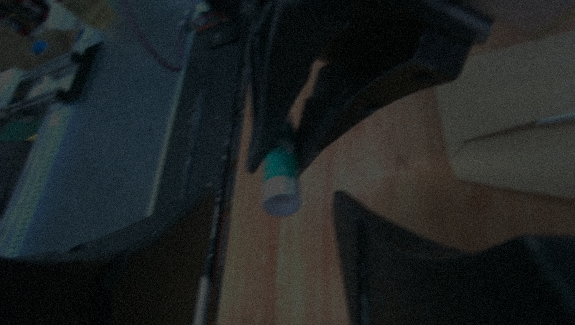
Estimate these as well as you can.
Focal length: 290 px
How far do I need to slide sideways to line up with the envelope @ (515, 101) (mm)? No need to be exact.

right by 214

